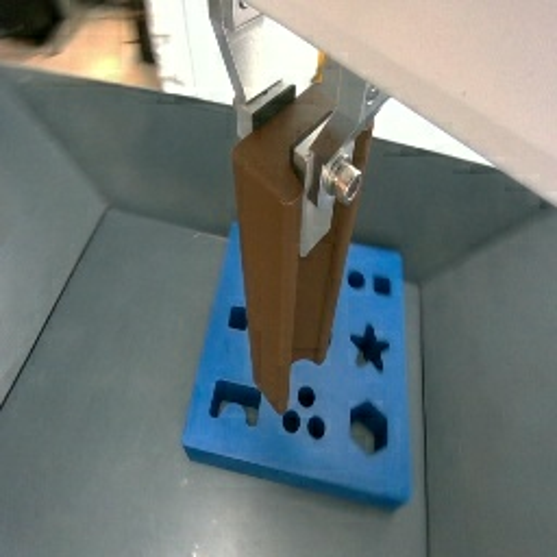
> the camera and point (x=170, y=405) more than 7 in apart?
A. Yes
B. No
A
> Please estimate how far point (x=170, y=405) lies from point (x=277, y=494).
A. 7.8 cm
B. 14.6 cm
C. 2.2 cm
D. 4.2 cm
B
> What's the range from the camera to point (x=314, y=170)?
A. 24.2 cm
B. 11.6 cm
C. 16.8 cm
B
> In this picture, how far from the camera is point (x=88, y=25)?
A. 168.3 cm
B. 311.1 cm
A
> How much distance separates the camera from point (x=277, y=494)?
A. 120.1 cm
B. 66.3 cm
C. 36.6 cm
C
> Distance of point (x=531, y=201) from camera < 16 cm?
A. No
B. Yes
A
